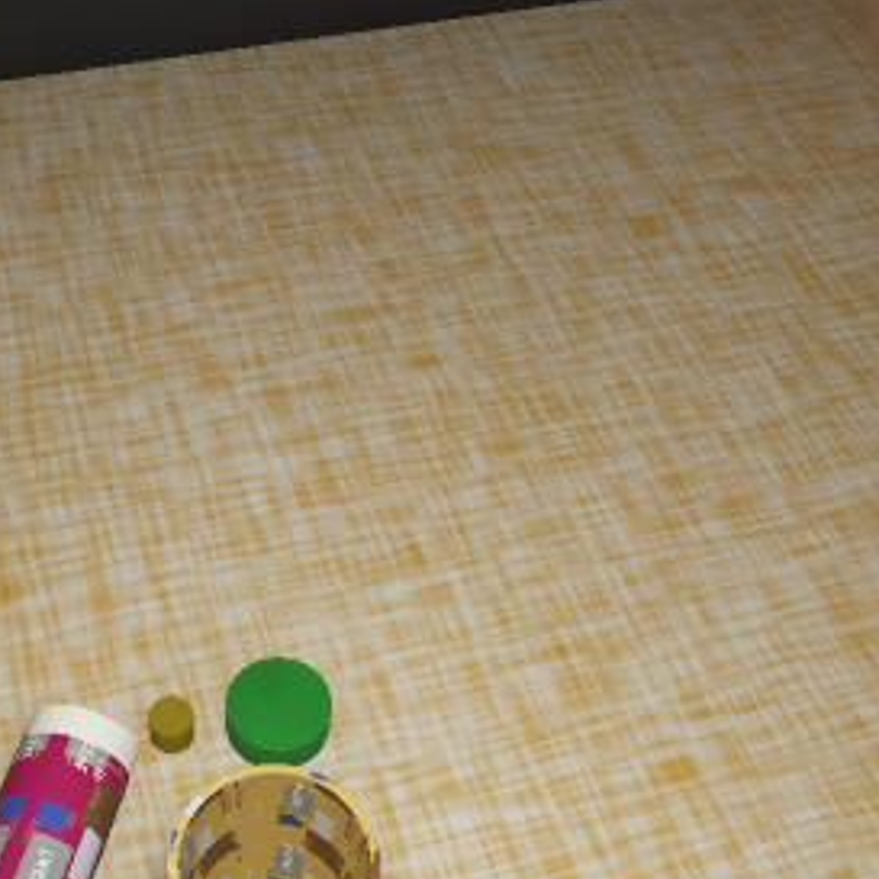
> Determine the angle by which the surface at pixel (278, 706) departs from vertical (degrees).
90
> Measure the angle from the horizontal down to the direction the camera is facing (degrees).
50
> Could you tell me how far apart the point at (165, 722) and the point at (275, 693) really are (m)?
0.056
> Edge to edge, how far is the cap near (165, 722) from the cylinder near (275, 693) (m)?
0.016
